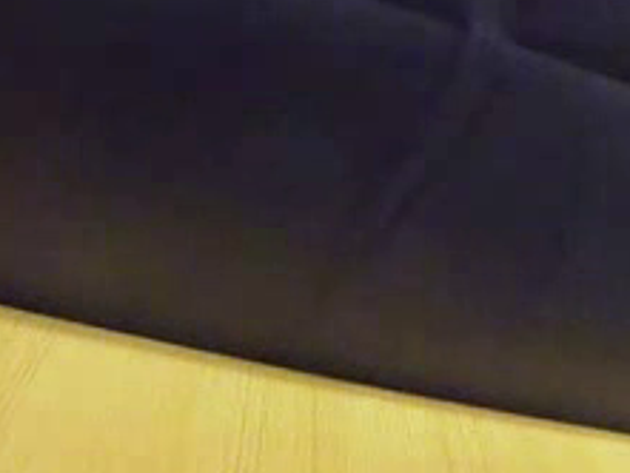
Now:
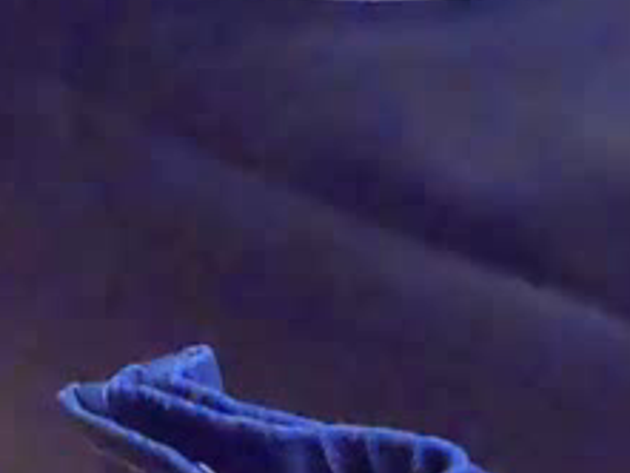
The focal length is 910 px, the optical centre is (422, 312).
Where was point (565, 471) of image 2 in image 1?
[187, 89]
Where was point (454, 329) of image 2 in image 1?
out of view
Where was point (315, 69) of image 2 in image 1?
out of view
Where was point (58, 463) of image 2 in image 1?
out of view
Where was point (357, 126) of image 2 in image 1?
out of view
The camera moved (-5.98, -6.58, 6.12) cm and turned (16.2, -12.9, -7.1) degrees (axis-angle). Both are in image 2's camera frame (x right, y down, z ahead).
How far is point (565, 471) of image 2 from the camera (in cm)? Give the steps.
Same point in image 1: (187, 89)
Lens distortion: too large to triangulate
Depth by eye ≈ 35.0 cm
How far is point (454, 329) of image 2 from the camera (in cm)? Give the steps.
Same point in image 1: out of view, so can't triangulate
Depth by eye ≈ 32.5 cm
